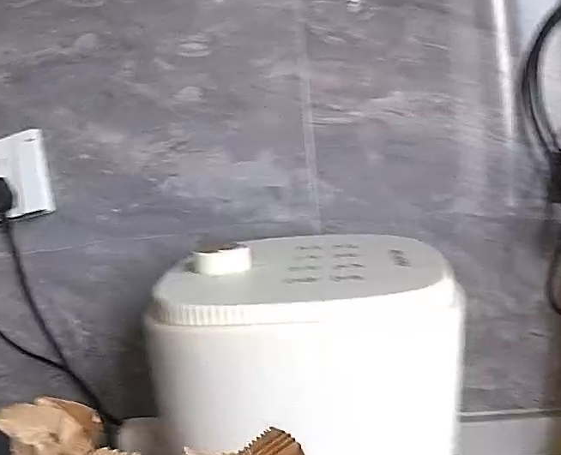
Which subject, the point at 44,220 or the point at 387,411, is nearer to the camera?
the point at 387,411

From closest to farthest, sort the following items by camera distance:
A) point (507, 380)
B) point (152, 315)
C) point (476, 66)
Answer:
1. point (152, 315)
2. point (476, 66)
3. point (507, 380)

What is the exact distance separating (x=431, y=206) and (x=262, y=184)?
0.16 m

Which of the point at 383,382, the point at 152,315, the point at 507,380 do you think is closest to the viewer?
the point at 383,382

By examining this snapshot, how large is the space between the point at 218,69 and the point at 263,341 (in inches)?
11.74

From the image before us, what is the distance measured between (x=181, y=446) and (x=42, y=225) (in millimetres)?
314

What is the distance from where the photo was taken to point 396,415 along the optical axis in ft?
0.89

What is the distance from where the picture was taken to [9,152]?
49.2 cm

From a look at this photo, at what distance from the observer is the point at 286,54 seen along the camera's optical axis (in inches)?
18.47

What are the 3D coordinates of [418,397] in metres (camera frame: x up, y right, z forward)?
(-0.092, 0.077, 0.274)

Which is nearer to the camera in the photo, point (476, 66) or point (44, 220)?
point (476, 66)

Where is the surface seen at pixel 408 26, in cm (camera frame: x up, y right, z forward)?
(19.3, 11.4, 45.6)

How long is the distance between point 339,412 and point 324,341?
42mm

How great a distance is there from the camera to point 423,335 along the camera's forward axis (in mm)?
271

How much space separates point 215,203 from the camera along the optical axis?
1.629 feet

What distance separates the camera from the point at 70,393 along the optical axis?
0.54 m

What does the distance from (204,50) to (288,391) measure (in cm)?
33.5

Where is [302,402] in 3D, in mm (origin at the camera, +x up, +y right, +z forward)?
(-93, 12, 269)

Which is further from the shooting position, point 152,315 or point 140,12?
point 140,12

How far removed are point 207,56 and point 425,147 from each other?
0.21 metres

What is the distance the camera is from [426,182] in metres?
0.48

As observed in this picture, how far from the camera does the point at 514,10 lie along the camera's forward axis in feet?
1.45

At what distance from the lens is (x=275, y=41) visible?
468 millimetres
